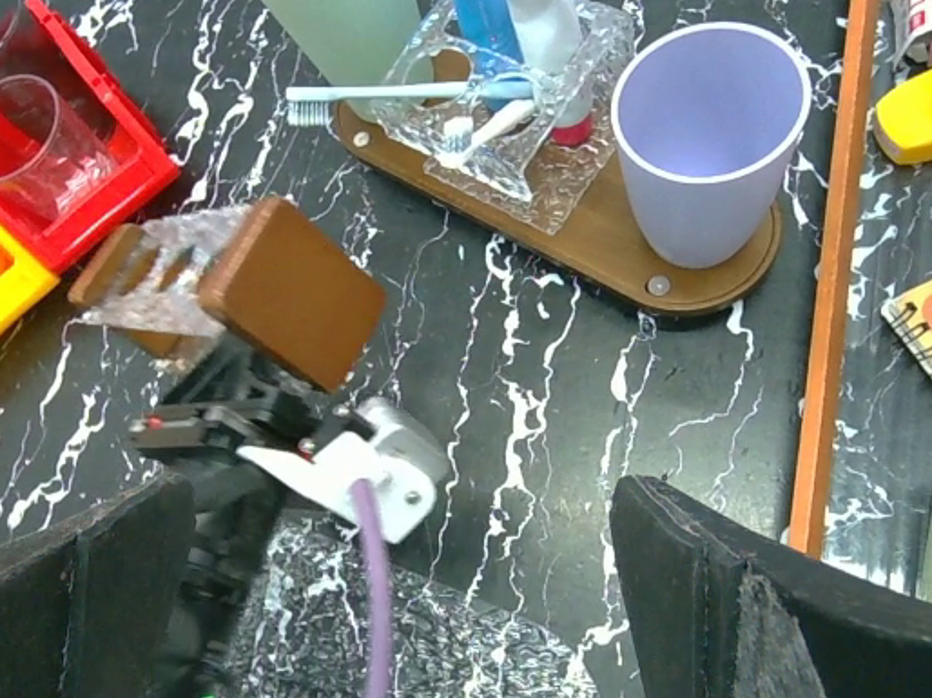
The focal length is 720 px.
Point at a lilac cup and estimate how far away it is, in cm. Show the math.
Position in the image: (711, 106)
Opposite edges: (653, 248), (743, 24)
Size in the image = sqrt((743 - 653)**2 + (248 - 24)**2) = 241 px
Physical size ~ 10.7 cm
Depth = focal length * physical size / size in the image = 720 * 10.7 / 241 = 32.0 cm
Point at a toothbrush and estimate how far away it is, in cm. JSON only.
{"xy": [461, 142], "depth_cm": 28.6}
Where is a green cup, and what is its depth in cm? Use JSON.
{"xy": [352, 19], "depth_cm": 37.3}
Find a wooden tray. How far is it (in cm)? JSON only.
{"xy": [602, 245], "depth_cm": 40.2}
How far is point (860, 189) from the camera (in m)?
0.39
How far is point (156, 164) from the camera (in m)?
0.51
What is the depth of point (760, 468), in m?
0.37
